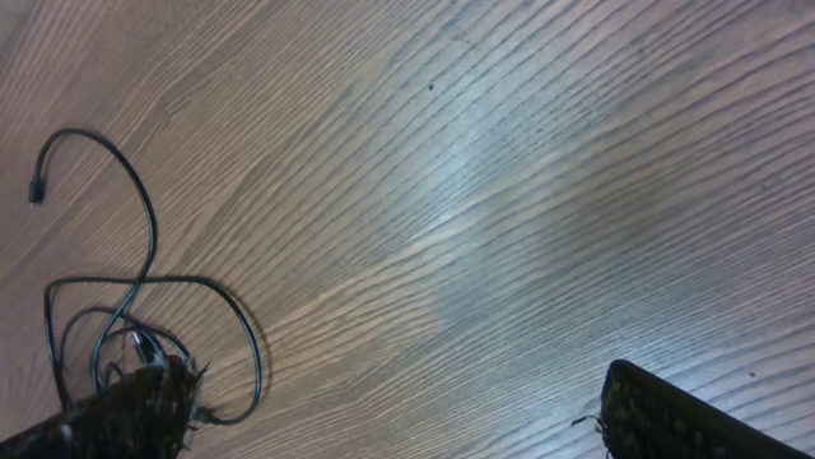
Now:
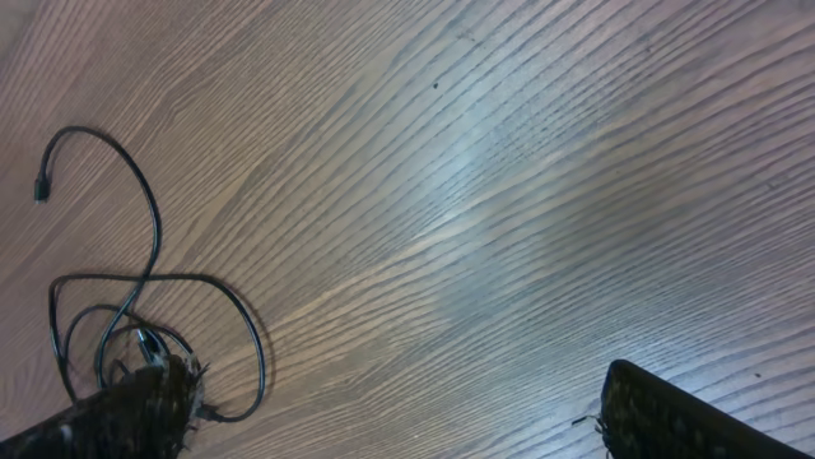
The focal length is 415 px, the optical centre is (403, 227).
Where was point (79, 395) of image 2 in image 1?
[75, 398]
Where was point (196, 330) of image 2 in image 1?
[193, 333]
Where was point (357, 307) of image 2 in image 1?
[353, 309]
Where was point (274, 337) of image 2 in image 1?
[270, 339]
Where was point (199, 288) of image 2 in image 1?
[195, 291]
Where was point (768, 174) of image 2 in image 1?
[761, 174]
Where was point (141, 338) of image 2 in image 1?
[137, 340]
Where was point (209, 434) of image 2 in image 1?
[206, 436]
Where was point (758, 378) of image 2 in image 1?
[752, 377]
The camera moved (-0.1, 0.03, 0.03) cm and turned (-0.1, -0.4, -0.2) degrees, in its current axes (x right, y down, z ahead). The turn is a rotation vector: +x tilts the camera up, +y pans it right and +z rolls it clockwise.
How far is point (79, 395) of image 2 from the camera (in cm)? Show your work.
Same point in image 1: (75, 398)
Lens distortion: small
Corrected for the turn = (75, 398) rotated by (0.1, 0.4, 0.2) degrees = (79, 395)
Parallax in x = 79 - 79 = 0 px, too small to triangulate
Depth by eye ≈ 47.3 cm
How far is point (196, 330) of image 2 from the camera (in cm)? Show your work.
Same point in image 1: (193, 333)
Lens distortion: small
Corrected for the turn = (193, 333) rotated by (0.1, 0.4, 0.2) degrees = (196, 331)
Parallax in y = 331 - 330 = 1 px, too small to triangulate
Depth by eye ≈ 39.7 cm
